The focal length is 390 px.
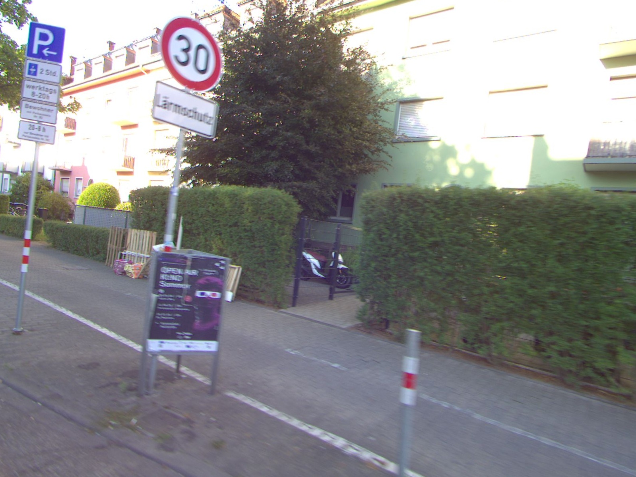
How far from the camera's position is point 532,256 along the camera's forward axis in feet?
16.5

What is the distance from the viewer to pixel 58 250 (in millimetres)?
13905

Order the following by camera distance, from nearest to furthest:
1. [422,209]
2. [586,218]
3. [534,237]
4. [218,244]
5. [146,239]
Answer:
[586,218] < [534,237] < [422,209] < [218,244] < [146,239]

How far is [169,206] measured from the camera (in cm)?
990

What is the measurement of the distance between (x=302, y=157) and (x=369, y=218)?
532 cm

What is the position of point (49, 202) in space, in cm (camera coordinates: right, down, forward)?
(-1902, -240, 2801)

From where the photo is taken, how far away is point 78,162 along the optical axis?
3043 cm

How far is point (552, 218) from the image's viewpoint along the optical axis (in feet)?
16.0

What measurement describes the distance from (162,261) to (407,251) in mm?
5969

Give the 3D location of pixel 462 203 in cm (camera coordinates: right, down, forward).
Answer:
(207, -48, 561)

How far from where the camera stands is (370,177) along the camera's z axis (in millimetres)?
14992

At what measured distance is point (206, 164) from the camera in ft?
40.4

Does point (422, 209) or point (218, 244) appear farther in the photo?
point (218, 244)

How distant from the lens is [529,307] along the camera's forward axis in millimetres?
5124

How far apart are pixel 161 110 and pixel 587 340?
567 centimetres

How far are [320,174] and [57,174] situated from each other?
99.6 ft

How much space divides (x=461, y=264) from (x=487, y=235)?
530mm

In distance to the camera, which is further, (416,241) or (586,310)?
(416,241)

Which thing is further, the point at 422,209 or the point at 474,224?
the point at 422,209

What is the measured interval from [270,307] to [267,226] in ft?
5.44

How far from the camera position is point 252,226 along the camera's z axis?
7.97 metres

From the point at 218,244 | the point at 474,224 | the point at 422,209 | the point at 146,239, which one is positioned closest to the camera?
the point at 474,224

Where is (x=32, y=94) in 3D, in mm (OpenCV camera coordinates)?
(-3403, -1657, 4753)
